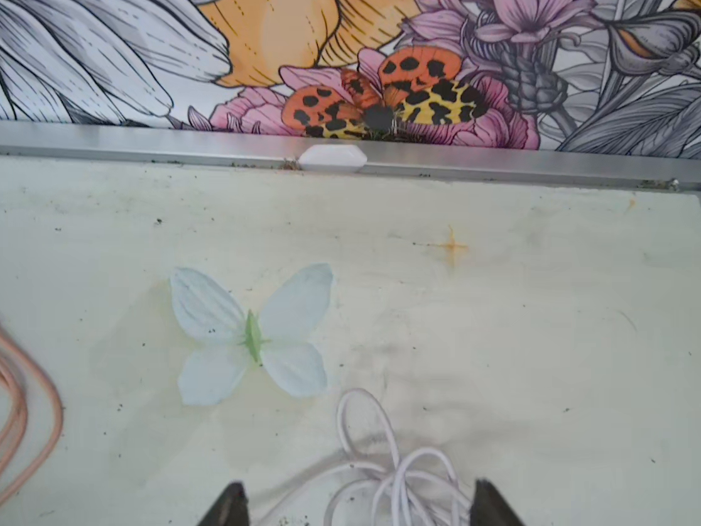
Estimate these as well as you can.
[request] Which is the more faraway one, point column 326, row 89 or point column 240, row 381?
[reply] Between point column 240, row 381 and point column 326, row 89, the one that lies farther from the camera is point column 326, row 89.
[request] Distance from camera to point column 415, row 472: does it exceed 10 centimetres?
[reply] Yes.
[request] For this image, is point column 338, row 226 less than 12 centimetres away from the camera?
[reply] No.
